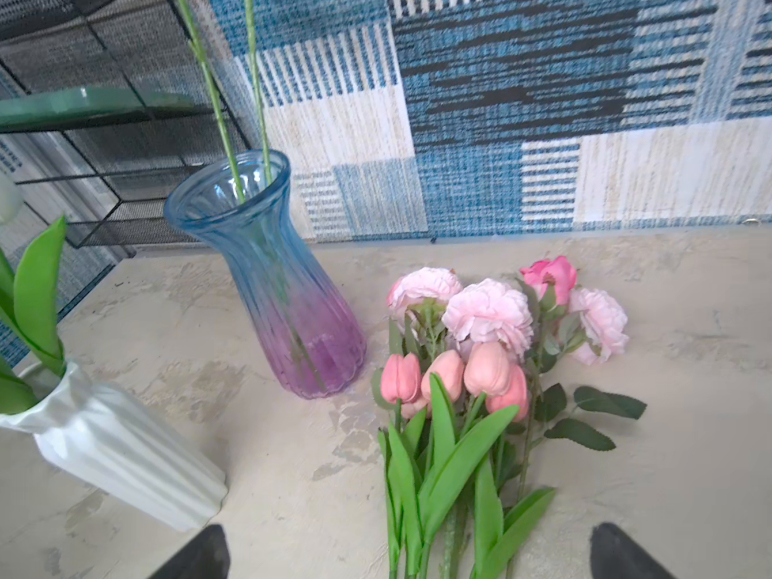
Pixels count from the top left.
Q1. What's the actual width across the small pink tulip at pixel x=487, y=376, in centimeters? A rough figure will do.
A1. 4 centimetres.

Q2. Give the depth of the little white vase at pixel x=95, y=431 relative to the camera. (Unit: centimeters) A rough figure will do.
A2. 27 centimetres.

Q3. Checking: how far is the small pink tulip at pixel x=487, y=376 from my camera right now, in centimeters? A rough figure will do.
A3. 31 centimetres.

